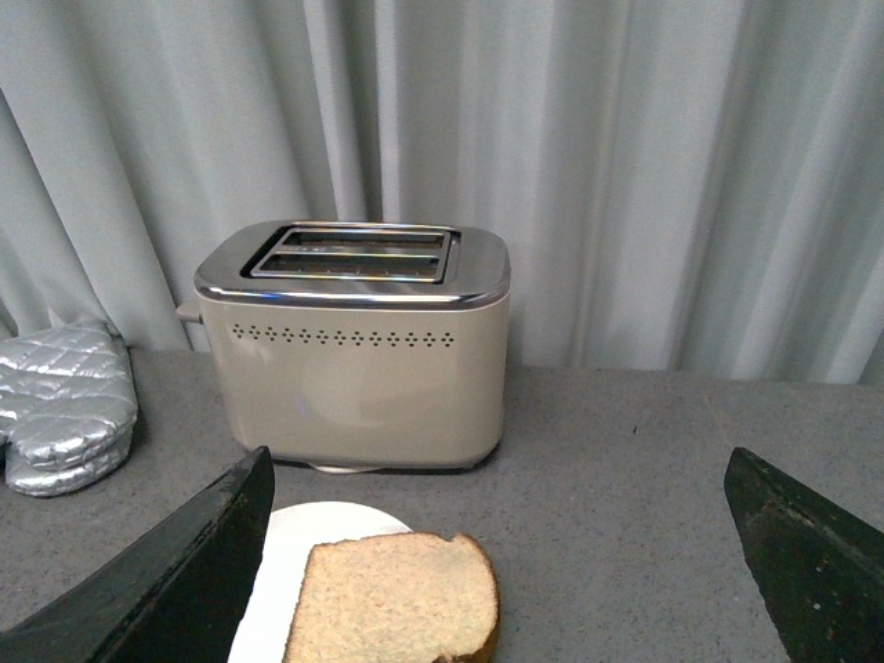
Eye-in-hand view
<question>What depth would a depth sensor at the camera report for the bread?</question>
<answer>Approximately 35.8 centimeters</answer>
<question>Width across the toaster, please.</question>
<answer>Approximately 23.4 centimeters</answer>
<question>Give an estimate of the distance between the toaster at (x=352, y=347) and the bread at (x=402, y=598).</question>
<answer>Approximately 17.9 centimeters</answer>
